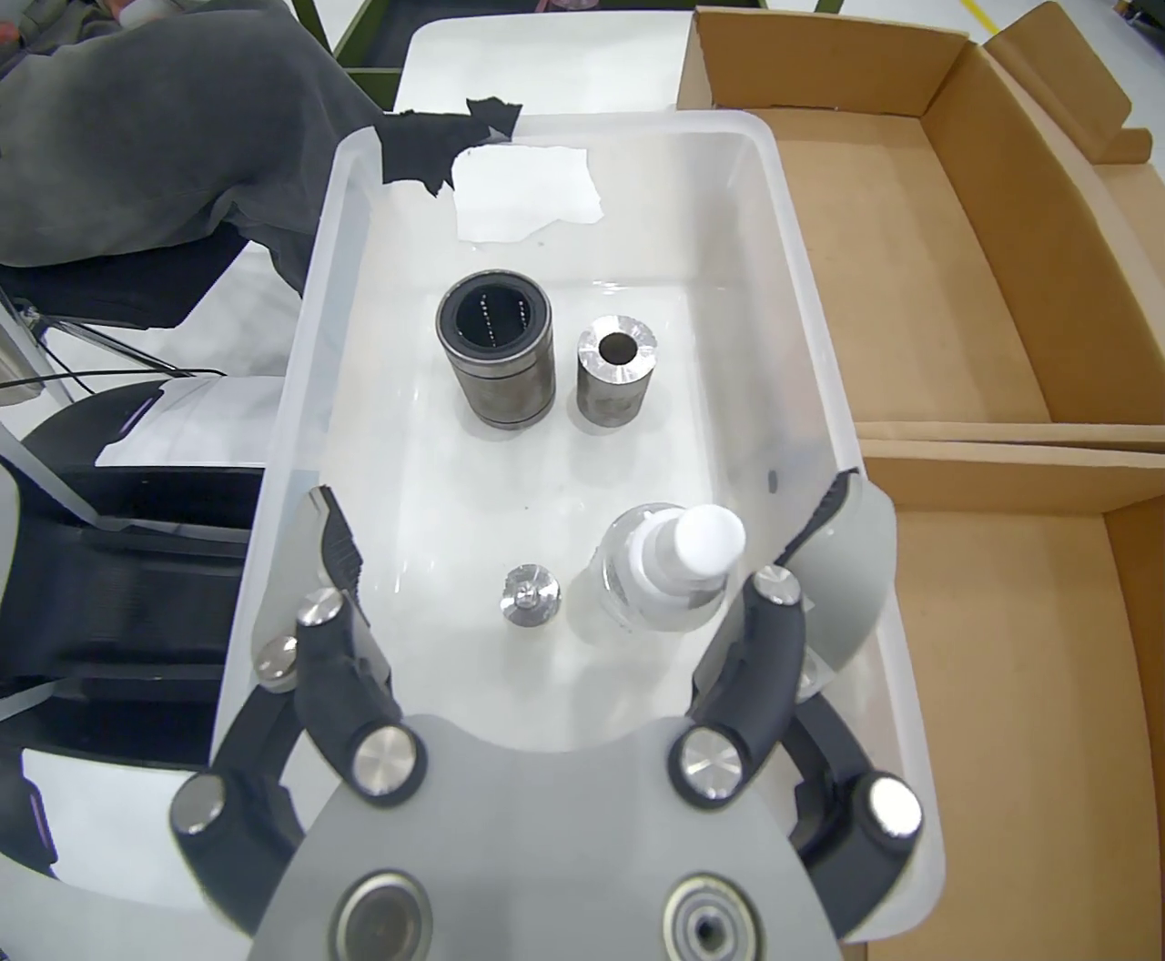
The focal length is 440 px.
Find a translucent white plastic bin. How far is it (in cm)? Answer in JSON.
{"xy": [693, 248], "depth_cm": 25.5}
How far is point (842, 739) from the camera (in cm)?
7.8
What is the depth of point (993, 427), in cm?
17.1
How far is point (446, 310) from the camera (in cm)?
19.4
